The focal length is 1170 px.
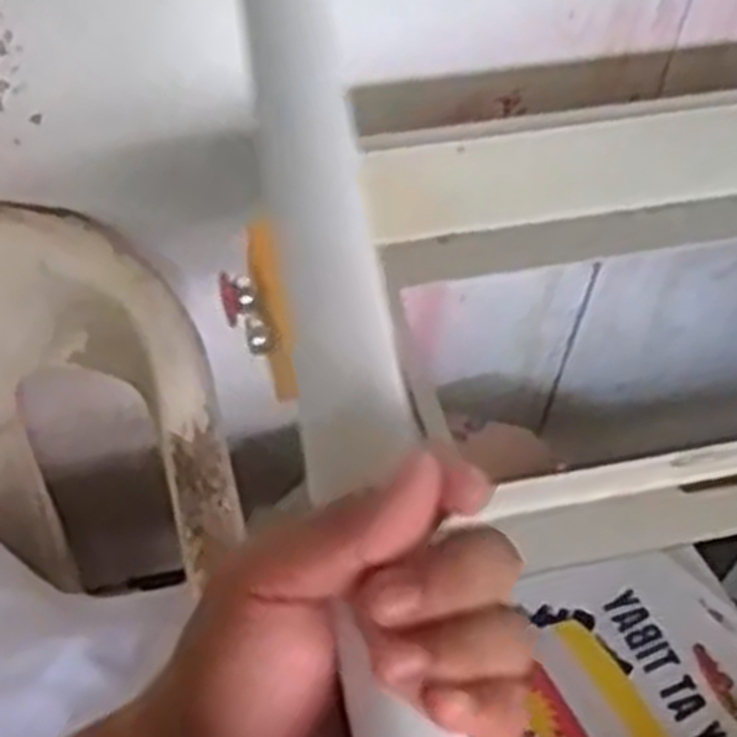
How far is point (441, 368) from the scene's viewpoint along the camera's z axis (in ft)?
4.053

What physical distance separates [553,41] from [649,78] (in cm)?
10.5

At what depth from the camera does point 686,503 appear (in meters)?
0.800

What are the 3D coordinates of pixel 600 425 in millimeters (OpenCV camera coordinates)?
(272, 69, 1401)

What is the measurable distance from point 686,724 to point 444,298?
45.6 centimetres

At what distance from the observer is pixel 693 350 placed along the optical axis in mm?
1339

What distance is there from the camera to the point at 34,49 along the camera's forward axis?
0.829 m

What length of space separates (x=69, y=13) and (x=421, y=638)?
25.73 inches

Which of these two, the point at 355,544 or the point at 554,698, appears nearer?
the point at 355,544

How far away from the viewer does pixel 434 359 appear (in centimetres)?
121.8

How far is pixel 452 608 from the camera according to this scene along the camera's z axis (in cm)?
29.0

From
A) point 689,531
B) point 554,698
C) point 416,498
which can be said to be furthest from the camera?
point 554,698

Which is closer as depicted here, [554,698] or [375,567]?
[375,567]

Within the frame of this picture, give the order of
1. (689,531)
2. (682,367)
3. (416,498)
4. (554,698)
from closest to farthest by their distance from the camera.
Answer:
1. (416,498)
2. (689,531)
3. (554,698)
4. (682,367)

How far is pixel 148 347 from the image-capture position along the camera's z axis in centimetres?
95.3

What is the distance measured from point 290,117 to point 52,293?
633mm

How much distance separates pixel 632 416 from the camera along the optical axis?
140.7cm

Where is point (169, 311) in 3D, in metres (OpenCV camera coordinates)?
(-0.163, -0.047, 0.953)

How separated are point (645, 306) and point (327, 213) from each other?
0.976 metres

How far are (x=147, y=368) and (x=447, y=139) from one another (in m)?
0.304

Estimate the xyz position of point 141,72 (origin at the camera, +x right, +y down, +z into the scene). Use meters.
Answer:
(-0.166, -0.215, 0.856)

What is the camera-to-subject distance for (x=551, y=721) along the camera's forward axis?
0.972 metres
